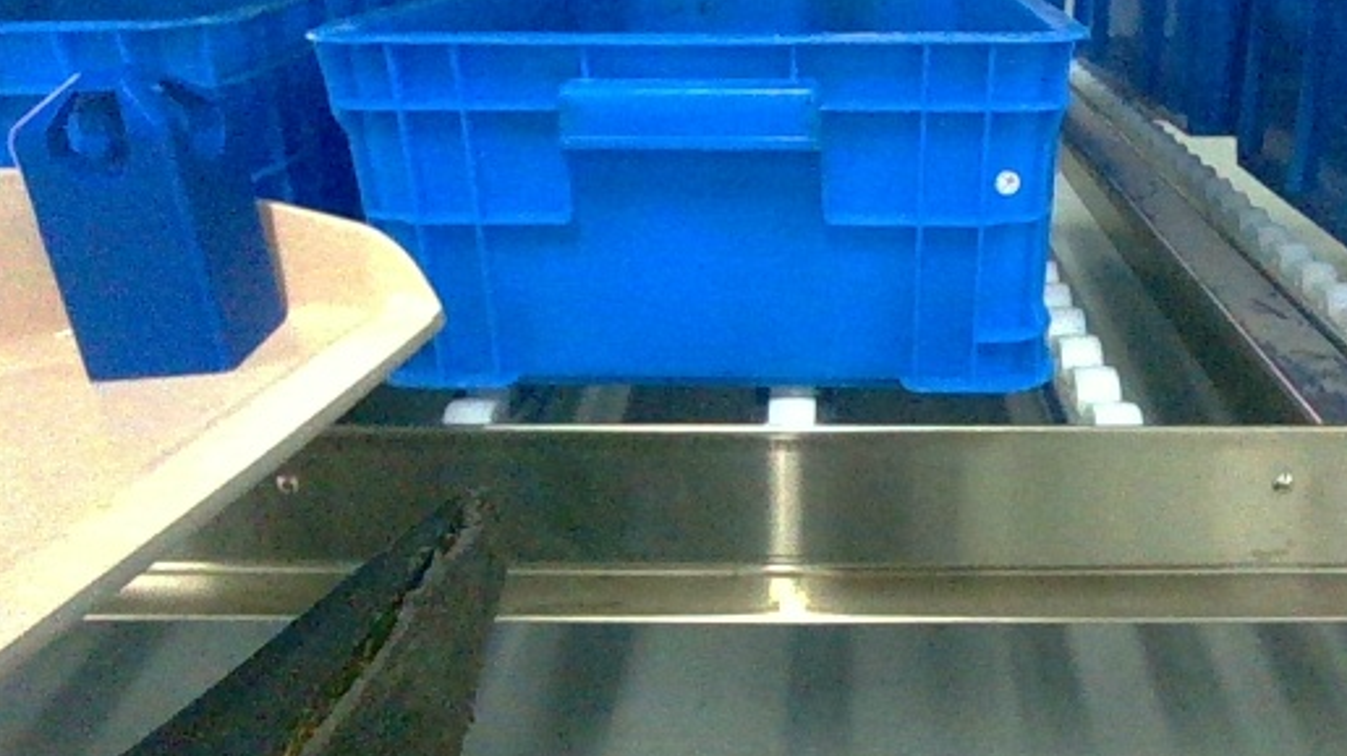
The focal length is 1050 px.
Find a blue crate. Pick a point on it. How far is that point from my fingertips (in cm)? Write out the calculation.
Where the fingertips would meet: pixel (926, 527), depth: about 10.1 cm
Blue crate: pixel (649, 168), depth: about 44.1 cm
Ahead = object depth - fingertip depth = 44.1 - 10.1 = 34.0 cm
Right of the fingertips: about -8.6 cm
Down from the fingertips: about -7.4 cm
Distance = sqrt(ahead^2 + right^2 + down^2) = sqrt(34.0^2 + (-8.6)^2 + (-7.4)^2) = 35.8 cm
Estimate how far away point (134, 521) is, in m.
0.24
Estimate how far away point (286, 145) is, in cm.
52.9
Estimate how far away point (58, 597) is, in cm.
21.3
